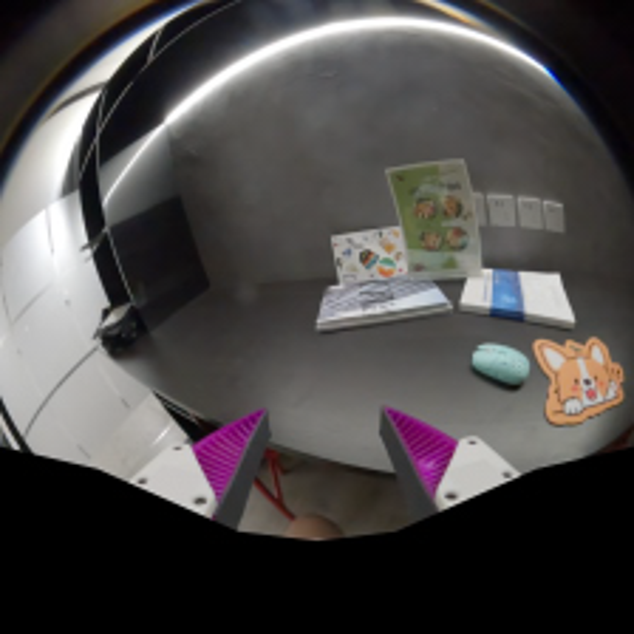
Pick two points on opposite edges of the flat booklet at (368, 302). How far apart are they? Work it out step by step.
Physical span ≈ 30.0 cm
Edge pixels: (321, 309), (442, 292)
Span in pixels = sqrt((442 - 321)^2 + (309 - 292)^2) = 122 px
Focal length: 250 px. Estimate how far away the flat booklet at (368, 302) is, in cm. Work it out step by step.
Depth = focal length * physical span / span in pixels = 250 * 30.0 / 122 = 61.5 cm
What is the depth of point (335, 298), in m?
0.646
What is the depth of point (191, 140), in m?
0.770
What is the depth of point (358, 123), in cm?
54.7
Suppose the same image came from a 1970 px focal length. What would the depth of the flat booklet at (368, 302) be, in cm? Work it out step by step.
Depth = focal length * physical span / span in pixels = 1970 * 30.0 / 122 = 484.4 cm
